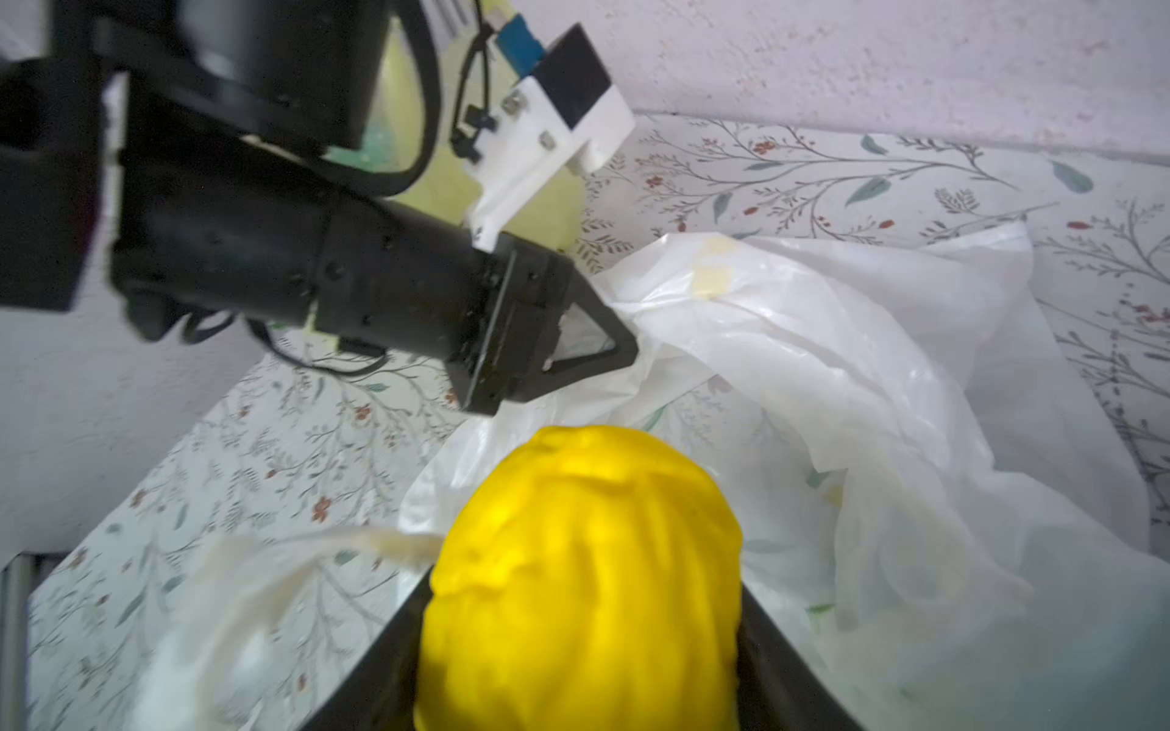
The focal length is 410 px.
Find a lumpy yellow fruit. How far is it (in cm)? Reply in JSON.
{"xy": [582, 617], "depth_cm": 6.4}
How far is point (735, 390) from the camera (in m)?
0.250
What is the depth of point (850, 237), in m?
0.277
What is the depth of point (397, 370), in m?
0.366
